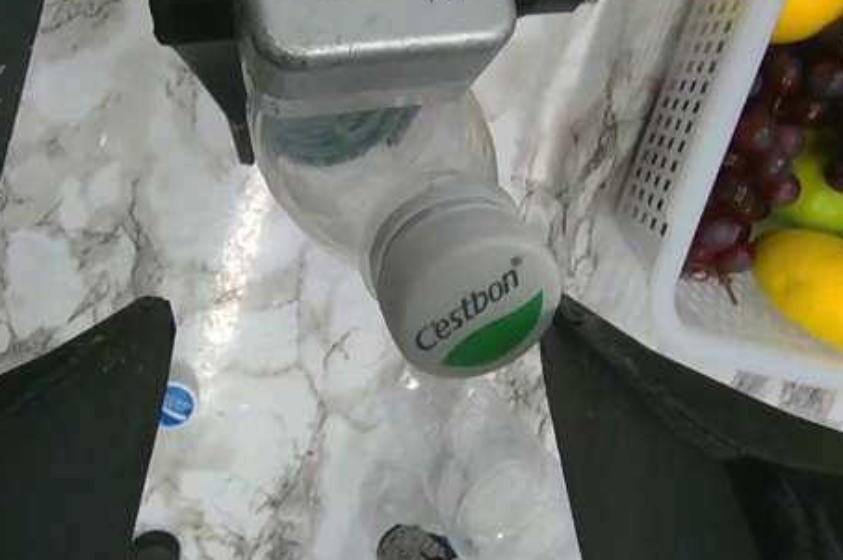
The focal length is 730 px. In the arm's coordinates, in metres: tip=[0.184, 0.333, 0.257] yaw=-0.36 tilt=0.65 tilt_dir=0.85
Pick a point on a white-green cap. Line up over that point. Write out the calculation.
White-green cap: at (465, 297)
Where the gripper would land: (352, 311)
Error right in the image ≈ 0.013 m
Error up in the image ≈ 0.013 m
Image right, in the arm's axes = (cos(yaw), sin(yaw)) = (cos(-0.36), sin(-0.36)) = (0.936, -0.352)
Image up, in the arm's axes = (-sin(yaw), cos(yaw)) = (0.352, 0.936)
Move = error right × image right + error up × image up = 0.013 × (0.936, -0.352) + 0.013 × (0.352, 0.936) = (0.017, 0.008) m
Goal = tip + move = (0.184, 0.333) + (0.017, 0.008) = (0.201, 0.341) m
Length of the move = √(0.017² + 0.008²) = 0.019 m
Lined up before moving (within 0.02 m)? 0.019 < 0.02, so yes
